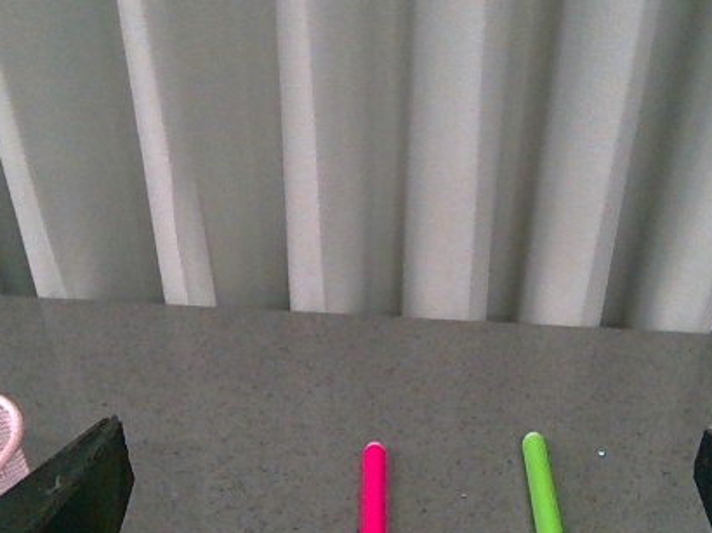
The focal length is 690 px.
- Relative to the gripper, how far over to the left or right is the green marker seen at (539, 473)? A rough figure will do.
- Right by 12 cm.
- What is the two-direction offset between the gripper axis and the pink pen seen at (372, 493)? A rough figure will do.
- Right by 1 cm; down by 26 cm.
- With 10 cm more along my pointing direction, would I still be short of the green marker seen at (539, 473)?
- Yes.
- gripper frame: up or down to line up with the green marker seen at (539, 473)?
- Down.
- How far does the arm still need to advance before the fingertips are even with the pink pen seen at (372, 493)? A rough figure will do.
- 23 cm.
